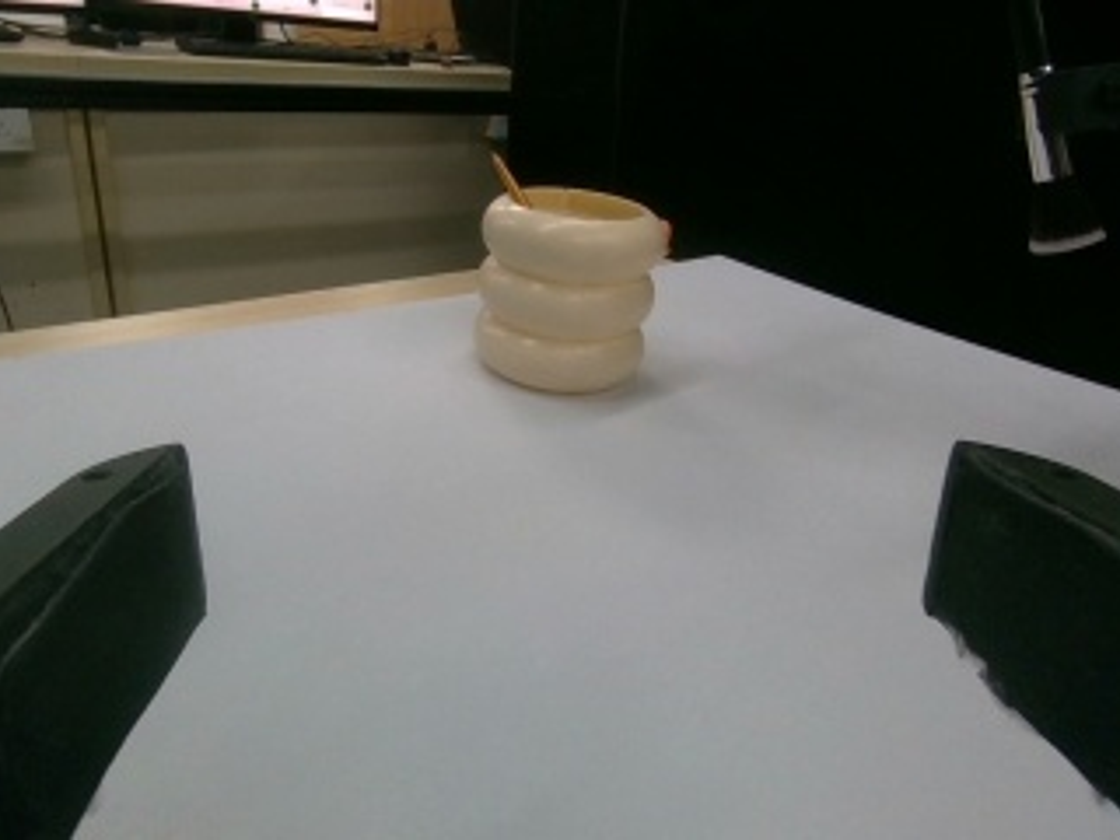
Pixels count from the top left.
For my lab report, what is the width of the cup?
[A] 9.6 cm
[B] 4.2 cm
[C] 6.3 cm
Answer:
[A]
